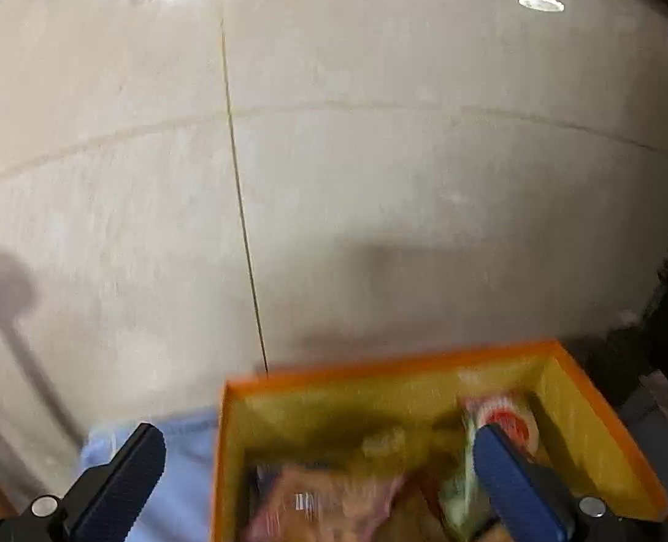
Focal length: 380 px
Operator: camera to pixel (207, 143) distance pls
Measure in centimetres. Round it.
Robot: about 27cm
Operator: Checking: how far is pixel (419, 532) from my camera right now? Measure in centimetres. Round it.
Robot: about 24cm
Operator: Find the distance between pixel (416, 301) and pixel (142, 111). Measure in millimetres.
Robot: about 300mm
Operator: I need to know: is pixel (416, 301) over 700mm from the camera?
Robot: no
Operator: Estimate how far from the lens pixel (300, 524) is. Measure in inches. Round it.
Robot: about 9in
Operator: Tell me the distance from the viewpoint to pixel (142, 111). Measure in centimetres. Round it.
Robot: about 25cm
